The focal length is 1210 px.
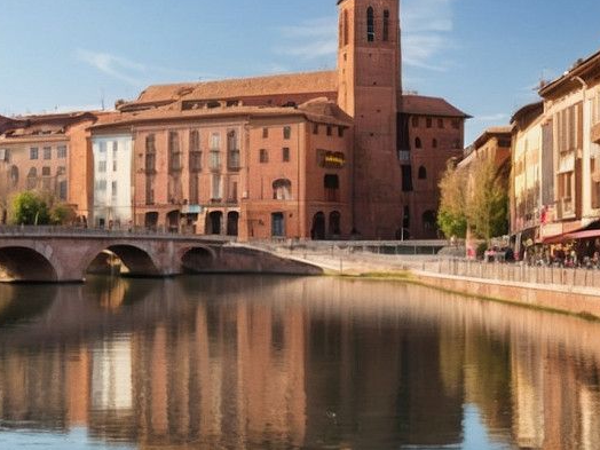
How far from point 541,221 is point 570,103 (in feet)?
33.3

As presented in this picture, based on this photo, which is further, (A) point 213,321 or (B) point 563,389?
(A) point 213,321

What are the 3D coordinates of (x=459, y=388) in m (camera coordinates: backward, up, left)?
(-31.22, -4.14, -4.03)

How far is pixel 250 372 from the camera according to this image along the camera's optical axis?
34372 millimetres

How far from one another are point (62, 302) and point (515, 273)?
24.7 m

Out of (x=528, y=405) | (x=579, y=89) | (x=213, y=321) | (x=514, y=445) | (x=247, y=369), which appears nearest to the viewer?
(x=514, y=445)

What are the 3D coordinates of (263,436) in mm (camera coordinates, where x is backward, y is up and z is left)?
(-24106, -4168, 720)

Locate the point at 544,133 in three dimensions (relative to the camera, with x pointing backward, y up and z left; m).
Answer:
(-78.98, 5.92, -15.70)

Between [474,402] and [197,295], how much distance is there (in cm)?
4577

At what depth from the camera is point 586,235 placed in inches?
2368

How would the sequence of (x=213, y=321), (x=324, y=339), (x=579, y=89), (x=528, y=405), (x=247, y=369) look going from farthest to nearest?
1. (x=579, y=89)
2. (x=213, y=321)
3. (x=324, y=339)
4. (x=247, y=369)
5. (x=528, y=405)

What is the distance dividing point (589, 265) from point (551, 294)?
6602mm

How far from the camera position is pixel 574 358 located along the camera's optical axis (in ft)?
120

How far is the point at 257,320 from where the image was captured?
54.0 metres

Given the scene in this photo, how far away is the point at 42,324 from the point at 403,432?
29788 millimetres

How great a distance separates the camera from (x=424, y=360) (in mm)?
37247

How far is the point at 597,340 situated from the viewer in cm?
4075

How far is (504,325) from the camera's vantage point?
4789 cm

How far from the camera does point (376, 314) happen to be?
55.5 meters

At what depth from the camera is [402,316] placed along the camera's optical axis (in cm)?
5372

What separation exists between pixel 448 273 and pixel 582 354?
33487 mm

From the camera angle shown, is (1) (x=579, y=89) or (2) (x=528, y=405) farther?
(1) (x=579, y=89)
